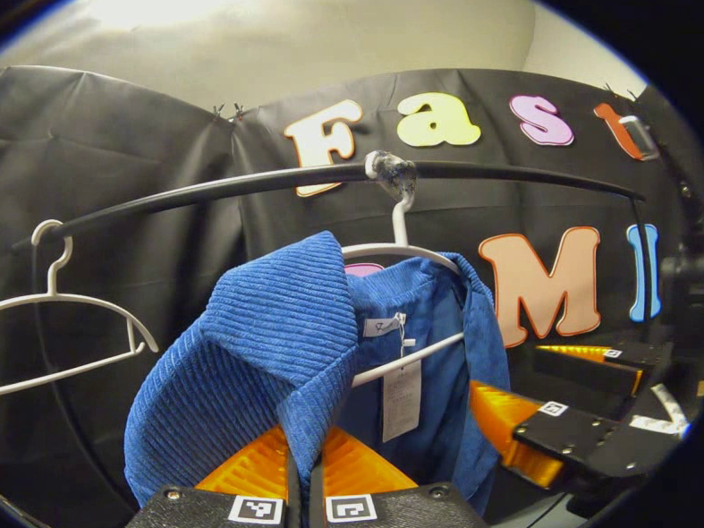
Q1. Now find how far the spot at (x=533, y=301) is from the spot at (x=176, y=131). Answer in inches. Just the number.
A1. 45.1

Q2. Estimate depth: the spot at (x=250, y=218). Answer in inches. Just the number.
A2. 35.3

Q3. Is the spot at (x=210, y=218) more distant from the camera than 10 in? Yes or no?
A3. Yes.

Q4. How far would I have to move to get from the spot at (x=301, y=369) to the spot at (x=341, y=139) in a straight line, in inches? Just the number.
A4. 33.0

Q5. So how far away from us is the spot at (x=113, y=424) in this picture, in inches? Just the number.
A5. 13.5

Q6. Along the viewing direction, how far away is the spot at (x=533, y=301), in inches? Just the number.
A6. 22.9

